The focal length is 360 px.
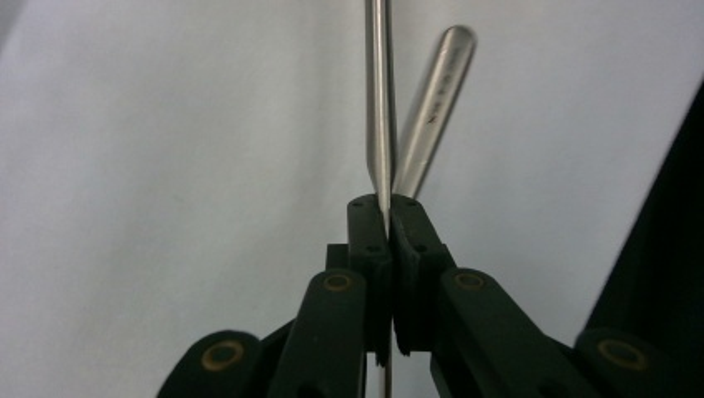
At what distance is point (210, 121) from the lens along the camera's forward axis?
0.434 ft

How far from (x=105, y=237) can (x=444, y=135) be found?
5.13 inches

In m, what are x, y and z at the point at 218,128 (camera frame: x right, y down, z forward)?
(-0.049, -0.026, 0.132)

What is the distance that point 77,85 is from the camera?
13.2 centimetres

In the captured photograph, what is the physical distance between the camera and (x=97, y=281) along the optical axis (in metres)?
0.131

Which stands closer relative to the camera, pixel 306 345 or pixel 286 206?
pixel 306 345

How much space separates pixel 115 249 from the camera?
0.131 m

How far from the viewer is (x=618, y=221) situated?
13.4cm

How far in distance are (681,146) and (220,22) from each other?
181 mm

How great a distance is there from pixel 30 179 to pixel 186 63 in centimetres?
7.1

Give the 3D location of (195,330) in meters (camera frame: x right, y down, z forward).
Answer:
(-0.058, 0.048, 0.131)

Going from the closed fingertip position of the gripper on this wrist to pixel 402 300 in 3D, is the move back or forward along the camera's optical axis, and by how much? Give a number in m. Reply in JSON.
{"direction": "back", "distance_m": 0.032}

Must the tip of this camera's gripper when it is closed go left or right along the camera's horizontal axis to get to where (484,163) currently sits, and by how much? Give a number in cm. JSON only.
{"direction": "right", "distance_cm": 3.9}

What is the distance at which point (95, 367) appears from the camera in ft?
0.429

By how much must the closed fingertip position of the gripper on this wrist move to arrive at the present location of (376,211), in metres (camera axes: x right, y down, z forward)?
(-0.003, -0.004, -0.015)

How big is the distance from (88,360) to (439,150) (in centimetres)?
15.0

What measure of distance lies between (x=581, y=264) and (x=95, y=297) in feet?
0.592

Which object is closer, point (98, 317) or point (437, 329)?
point (437, 329)

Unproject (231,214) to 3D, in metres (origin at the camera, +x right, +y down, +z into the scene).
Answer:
(-0.044, 0.006, 0.132)

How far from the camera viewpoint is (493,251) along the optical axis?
13.3 centimetres

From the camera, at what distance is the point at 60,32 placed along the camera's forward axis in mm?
132

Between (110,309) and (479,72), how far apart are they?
0.162 meters

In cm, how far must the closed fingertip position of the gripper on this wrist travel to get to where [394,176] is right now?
1.8

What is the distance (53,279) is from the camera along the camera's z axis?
0.430ft

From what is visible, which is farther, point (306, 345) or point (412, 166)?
point (412, 166)
